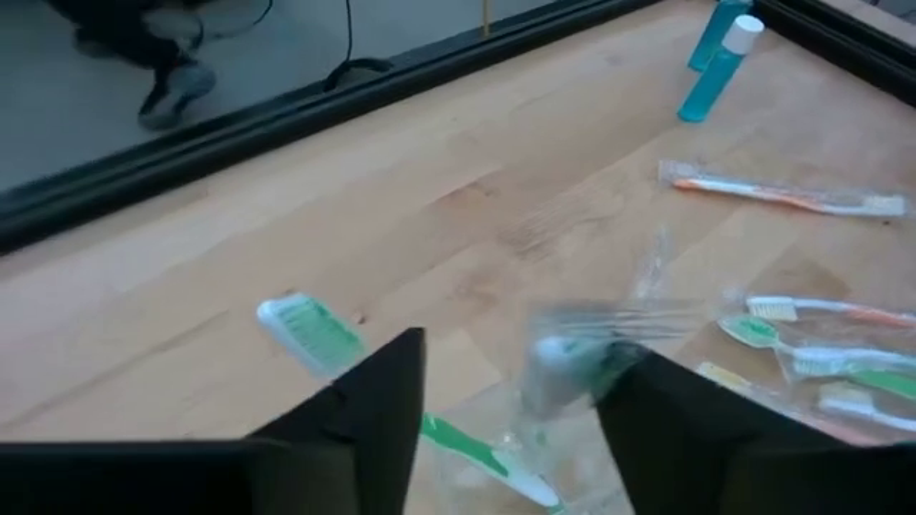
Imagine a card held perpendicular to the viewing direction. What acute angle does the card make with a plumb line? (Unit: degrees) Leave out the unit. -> 55
